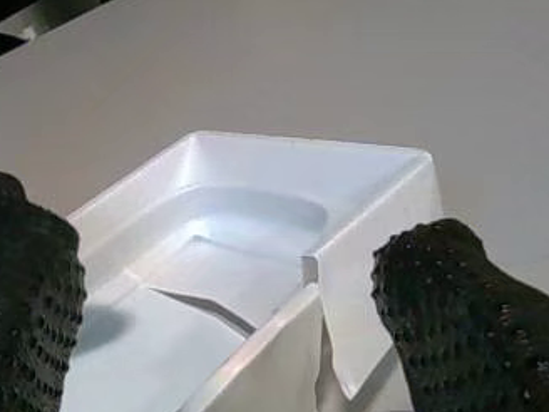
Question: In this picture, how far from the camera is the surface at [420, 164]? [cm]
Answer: Somewhere near 19.5 centimetres.

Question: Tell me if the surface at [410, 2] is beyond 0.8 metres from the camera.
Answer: no

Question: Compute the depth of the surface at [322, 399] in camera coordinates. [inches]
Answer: Close to 7.1 inches.

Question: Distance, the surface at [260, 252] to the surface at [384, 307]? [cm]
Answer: roughly 12.2 centimetres

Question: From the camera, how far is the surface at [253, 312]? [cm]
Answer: 20.6 centimetres, roughly.

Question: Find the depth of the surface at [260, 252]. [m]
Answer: About 0.227 metres.

